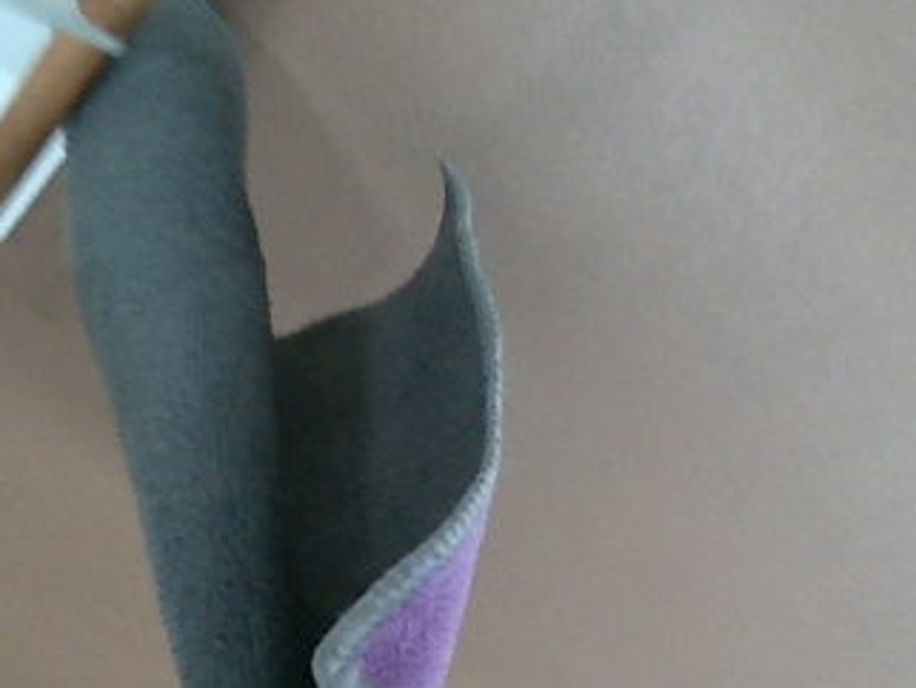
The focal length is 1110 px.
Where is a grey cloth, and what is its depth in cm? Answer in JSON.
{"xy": [315, 463], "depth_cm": 20.7}
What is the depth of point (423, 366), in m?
0.202
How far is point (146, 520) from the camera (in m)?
0.203
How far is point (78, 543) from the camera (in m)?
0.518
